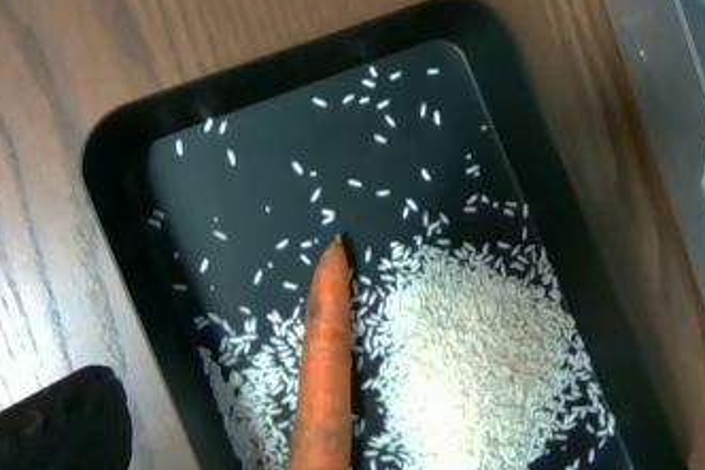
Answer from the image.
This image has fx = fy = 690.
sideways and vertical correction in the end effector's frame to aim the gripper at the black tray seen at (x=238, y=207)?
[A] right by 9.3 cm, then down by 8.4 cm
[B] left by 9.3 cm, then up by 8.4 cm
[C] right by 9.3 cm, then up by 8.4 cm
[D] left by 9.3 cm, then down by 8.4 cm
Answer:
[D]
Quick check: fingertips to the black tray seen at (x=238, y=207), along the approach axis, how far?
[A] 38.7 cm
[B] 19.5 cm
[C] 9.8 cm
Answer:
[B]
